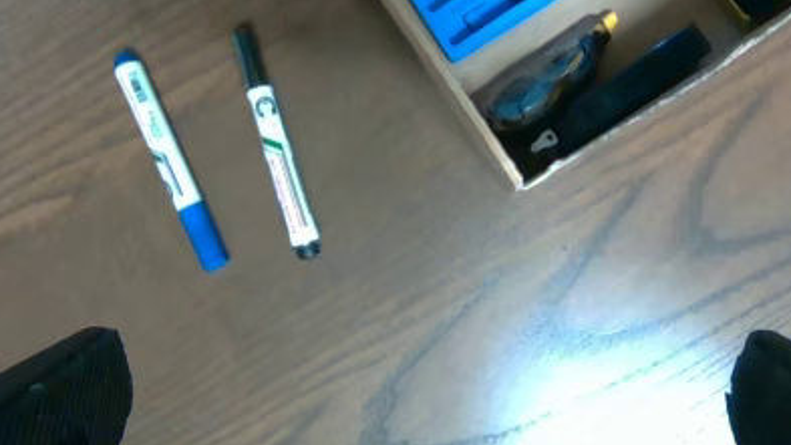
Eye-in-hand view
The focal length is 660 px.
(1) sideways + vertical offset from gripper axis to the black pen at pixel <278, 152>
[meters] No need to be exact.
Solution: It's 0.08m to the left and 0.10m down in the gripper's frame.
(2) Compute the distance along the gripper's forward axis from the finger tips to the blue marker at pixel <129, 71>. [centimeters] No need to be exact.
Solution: Still 29cm.
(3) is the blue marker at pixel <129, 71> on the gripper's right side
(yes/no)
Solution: no
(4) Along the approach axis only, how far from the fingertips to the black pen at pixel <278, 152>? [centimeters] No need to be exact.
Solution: 25cm ahead.
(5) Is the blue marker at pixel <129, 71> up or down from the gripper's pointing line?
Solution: Move down.
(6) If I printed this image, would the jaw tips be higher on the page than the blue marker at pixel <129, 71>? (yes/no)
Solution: No.
